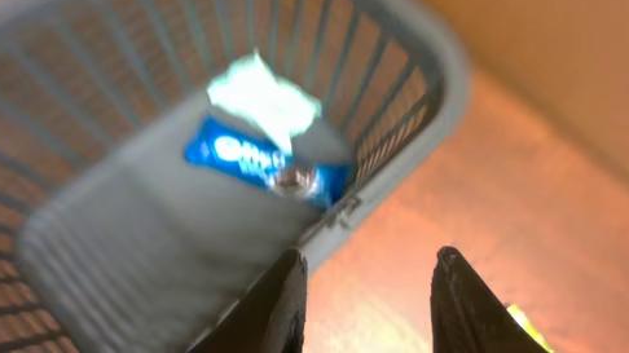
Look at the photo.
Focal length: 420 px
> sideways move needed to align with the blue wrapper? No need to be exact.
left by 0.17 m
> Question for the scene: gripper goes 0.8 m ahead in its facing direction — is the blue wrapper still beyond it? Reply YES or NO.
NO
